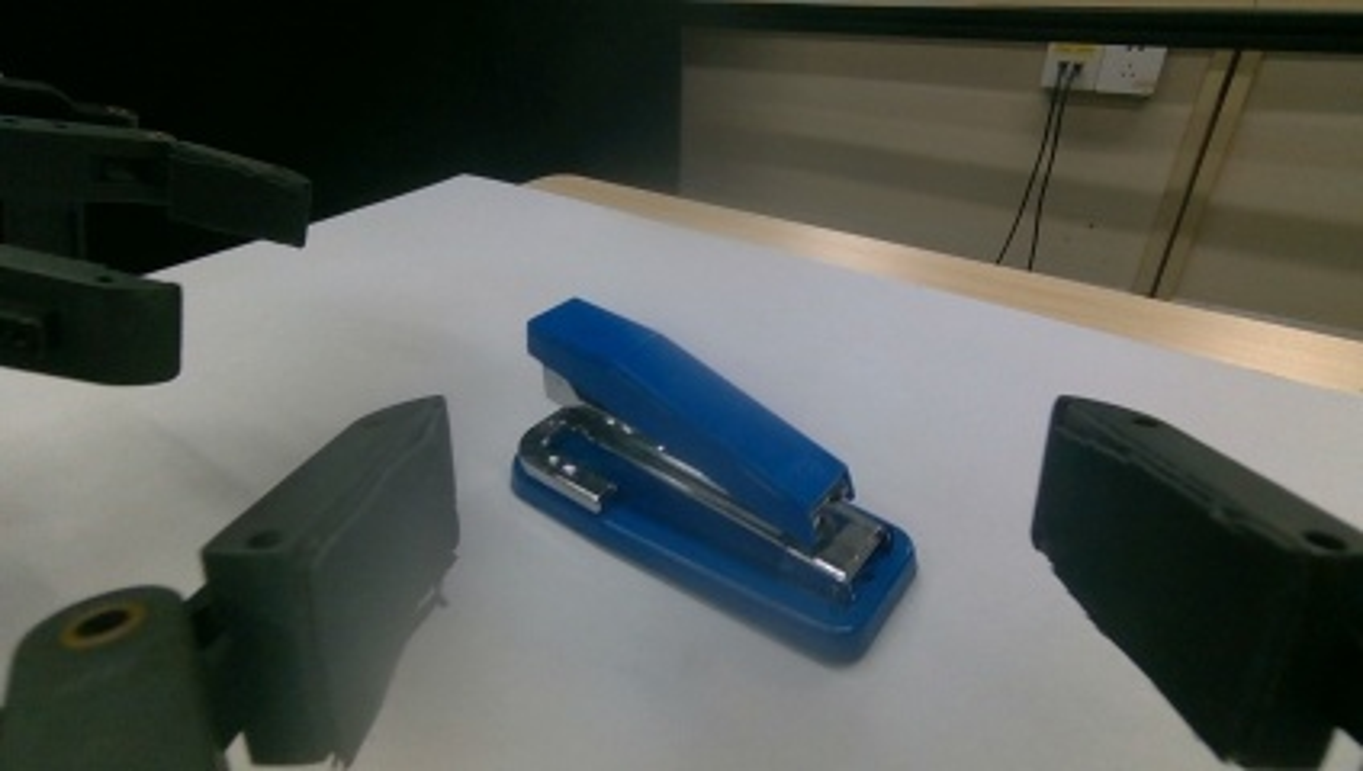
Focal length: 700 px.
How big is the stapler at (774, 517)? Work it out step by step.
Real size ~ 12.8 cm
Opposite edges: (548, 394), (903, 588)
Size in the image = sqrt((903 - 548)**2 + (588 - 394)**2) = 405 px
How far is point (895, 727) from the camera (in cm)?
16.6
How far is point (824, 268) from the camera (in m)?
0.391
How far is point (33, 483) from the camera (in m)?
0.261
